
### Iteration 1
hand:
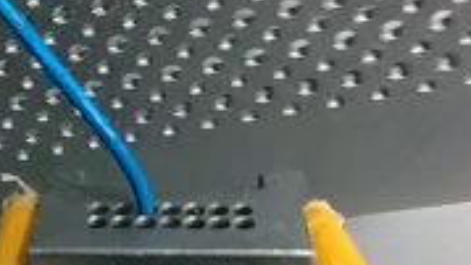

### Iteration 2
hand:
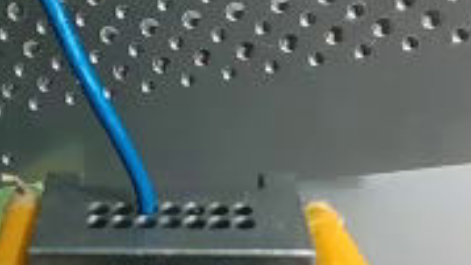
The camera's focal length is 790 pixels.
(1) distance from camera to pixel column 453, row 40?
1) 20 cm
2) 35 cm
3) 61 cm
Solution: 2)
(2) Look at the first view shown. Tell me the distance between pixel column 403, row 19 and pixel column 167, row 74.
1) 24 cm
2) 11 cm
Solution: 2)
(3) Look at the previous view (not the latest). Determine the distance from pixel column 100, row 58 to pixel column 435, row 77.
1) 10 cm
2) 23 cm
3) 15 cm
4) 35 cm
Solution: 3)
